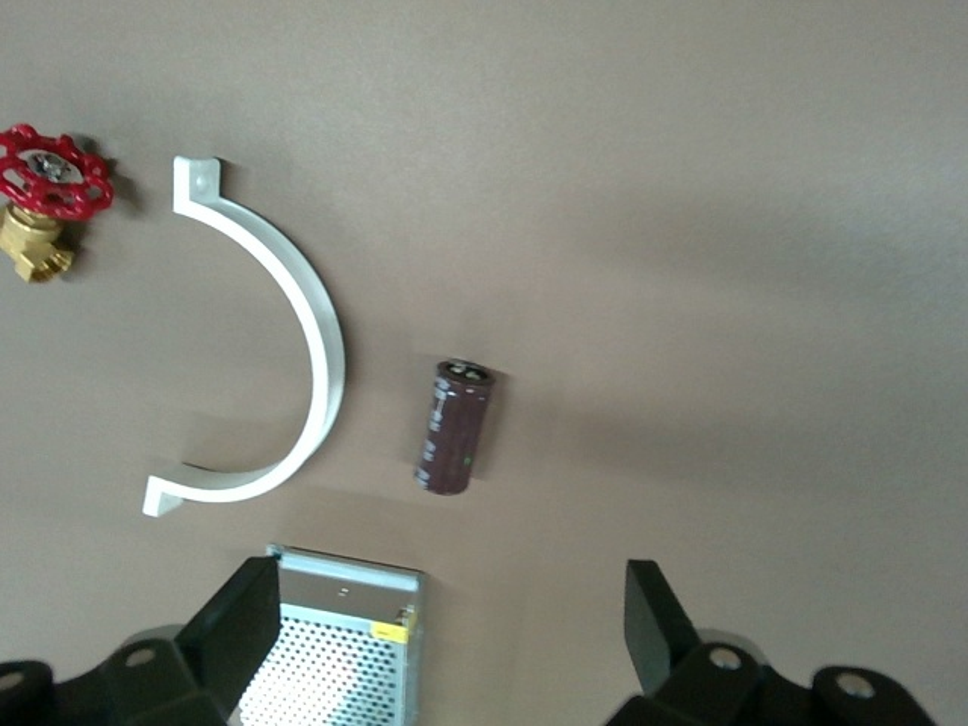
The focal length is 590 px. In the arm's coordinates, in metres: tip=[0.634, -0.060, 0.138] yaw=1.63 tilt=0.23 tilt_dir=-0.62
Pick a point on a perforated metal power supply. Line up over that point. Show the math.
Perforated metal power supply: at (335, 652)
Where the gripper would land: (509, 415)
Gap right in the picture: about -0.094 m
Gap up in the picture: about -0.130 m
Picture right, in the arm's axes = (cos(yaw), sin(yaw)) = (cos(1.63), sin(1.63)) = (-0.059, 0.998)
Picture up, in the arm's axes = (-sin(yaw), cos(yaw)) = (-0.998, -0.059)
Move = gap right * picture right + gap up * picture up = -0.094 * (-0.059, 0.998) + (-0.130) * (-0.998, -0.059) = (0.135, -0.086) m
Goal = tip + move = (0.634, -0.060) + (0.135, -0.086) = (0.769, -0.146) m
Length of the move = sqrt(0.135^2 + (-0.086)^2) = 0.160 m
Lined up to begin with (within 0.02 m)? 0.160 >= 0.02, so no
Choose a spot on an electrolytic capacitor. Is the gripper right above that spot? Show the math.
Electrolytic capacitor: at (454, 427)
Where the gripper would land: (509, 415)
Gap right in the picture: about -0.023 m
Gap up in the picture: about 0.003 m
Picture right, in the arm's axes = (cos(yaw), sin(yaw)) = (cos(1.63), sin(1.63)) = (-0.059, 0.998)
Picture up, in the arm's axes = (-sin(yaw), cos(yaw)) = (-0.998, -0.059)
Move = gap right * picture right + gap up * picture up = -0.023 * (-0.059, 0.998) + 0.003 * (-0.998, -0.059) = (-0.002, -0.023) m
Goal = tip + move = (0.634, -0.060) + (-0.002, -0.023) = (0.632, -0.083) m
Length of the move = sqrt((-0.002)^2 + (-0.023)^2) = 0.023 m
Lined up (within 0.02 m)? 0.023 >= 0.02, so no
